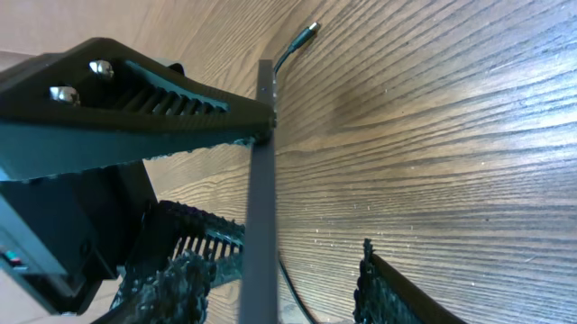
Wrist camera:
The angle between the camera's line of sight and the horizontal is 40°.
